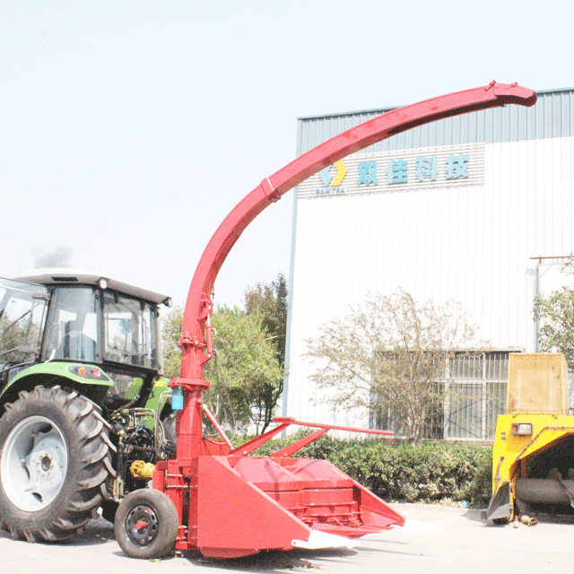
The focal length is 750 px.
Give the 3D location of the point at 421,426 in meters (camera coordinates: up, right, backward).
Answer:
(-2.88, 2.77, -15.46)

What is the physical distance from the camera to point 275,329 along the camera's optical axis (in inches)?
1057

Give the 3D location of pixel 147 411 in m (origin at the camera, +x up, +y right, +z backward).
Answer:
(-1.33, -1.49, -8.00)

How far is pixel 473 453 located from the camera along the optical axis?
40.9ft

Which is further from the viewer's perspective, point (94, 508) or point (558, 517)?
point (558, 517)

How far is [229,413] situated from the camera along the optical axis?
20500mm

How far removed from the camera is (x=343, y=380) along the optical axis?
16.0 metres

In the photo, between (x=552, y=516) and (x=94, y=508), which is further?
(x=552, y=516)

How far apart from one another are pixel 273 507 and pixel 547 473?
667 cm

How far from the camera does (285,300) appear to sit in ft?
91.8

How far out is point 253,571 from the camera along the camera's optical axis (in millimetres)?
6164

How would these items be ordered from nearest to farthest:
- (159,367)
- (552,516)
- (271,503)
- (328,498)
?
(271,503) → (328,498) → (159,367) → (552,516)

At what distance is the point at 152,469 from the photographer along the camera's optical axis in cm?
741

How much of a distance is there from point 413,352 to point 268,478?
8.67 m

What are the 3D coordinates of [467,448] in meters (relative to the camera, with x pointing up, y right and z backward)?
(-2.75, 3.07, -12.73)

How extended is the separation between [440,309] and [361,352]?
2609 millimetres

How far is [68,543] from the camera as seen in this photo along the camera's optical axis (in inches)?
282

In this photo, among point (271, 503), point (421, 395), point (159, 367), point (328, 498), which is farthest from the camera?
point (421, 395)

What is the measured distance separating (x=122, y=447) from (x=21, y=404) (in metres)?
1.07

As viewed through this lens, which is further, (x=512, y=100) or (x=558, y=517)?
(x=558, y=517)

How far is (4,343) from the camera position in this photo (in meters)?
7.99

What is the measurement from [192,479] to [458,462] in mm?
6867

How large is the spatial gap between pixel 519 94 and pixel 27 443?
224 inches
